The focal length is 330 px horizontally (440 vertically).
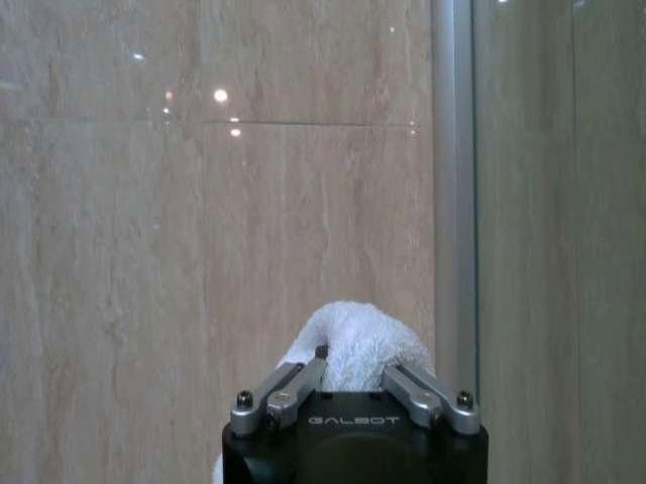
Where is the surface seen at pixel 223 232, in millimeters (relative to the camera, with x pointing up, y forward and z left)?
(10, 349, 109)

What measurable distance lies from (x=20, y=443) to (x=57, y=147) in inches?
8.73

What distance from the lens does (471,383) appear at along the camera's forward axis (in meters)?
0.346

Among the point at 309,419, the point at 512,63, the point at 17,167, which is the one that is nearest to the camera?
the point at 309,419

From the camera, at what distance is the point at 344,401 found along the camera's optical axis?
0.468ft

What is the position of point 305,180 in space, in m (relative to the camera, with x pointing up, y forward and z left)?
(0.053, 0.362, 0.023)

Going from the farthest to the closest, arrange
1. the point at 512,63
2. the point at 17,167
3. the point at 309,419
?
the point at 512,63, the point at 17,167, the point at 309,419

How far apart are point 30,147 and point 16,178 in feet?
0.087

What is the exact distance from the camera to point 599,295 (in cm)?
42.0

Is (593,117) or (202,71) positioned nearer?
(202,71)

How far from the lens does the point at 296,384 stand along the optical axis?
14.3 centimetres

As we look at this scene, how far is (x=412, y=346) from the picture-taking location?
0.171 metres

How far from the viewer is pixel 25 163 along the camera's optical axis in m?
0.324

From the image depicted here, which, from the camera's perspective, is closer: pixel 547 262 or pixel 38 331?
pixel 38 331

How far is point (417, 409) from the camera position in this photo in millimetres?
128

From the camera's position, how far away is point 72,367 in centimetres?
32.8

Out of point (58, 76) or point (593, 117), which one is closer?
point (58, 76)

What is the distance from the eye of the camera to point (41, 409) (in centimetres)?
32.4

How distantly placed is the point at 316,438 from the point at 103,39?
375 mm

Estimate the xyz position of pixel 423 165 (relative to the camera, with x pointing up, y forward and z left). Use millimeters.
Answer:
(69, 381, -113)

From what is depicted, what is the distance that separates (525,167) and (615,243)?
0.160m

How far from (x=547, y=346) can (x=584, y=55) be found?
0.914 ft

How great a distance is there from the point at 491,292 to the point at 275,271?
0.253 m
